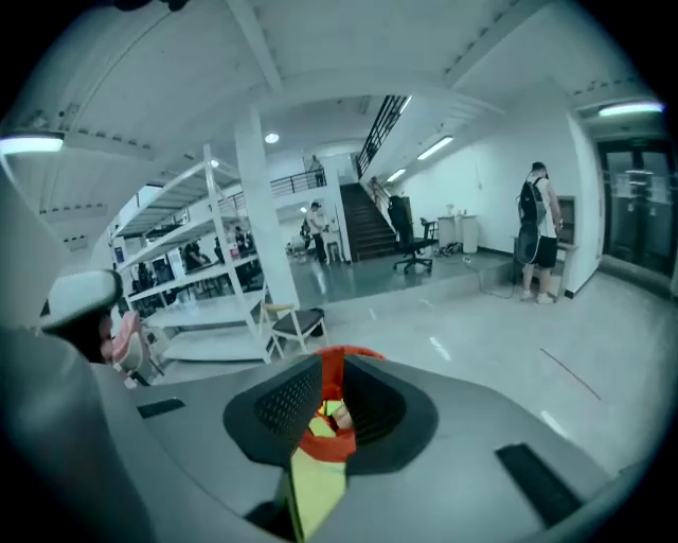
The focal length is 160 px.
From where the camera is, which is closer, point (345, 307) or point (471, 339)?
point (471, 339)

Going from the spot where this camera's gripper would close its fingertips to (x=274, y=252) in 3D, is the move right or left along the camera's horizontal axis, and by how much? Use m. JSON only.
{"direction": "left", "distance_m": 0.613}

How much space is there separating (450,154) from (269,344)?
4.487 meters

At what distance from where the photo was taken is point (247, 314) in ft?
3.796

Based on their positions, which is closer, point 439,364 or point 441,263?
point 439,364

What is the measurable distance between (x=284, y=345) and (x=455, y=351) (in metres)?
1.608

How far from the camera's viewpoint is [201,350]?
130.7cm

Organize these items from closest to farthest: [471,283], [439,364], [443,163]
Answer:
[439,364] < [471,283] < [443,163]

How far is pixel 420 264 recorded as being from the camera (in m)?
2.439

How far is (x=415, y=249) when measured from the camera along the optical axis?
6.930 ft

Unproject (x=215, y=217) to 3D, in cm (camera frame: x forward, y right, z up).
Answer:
(92.8, -85.6, 39.6)

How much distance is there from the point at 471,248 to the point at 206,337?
439.1cm

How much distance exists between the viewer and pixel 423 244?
2062 millimetres

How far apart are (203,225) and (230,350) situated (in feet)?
3.841

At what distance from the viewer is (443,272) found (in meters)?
1.973

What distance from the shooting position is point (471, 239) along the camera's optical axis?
2426mm

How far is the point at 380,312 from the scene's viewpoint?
1802 millimetres

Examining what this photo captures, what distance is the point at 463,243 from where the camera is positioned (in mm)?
2538

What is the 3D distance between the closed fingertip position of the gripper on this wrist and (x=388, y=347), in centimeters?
145.2

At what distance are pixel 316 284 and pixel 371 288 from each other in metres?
0.891

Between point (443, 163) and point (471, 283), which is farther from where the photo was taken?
point (443, 163)

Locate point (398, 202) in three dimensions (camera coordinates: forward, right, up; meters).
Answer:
(1.968, 0.819, 0.973)

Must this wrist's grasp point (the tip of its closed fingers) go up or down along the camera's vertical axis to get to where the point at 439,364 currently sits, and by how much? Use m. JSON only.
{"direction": "down", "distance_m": 0.650}

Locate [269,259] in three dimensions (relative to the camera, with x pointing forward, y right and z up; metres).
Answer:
(1.496, -0.669, 0.148)

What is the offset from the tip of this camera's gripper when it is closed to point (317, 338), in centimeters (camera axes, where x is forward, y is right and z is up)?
(146.6, -20.4, -60.9)

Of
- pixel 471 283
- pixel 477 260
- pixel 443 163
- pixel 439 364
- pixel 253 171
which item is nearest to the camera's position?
pixel 439 364

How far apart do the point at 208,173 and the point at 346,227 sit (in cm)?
267.7
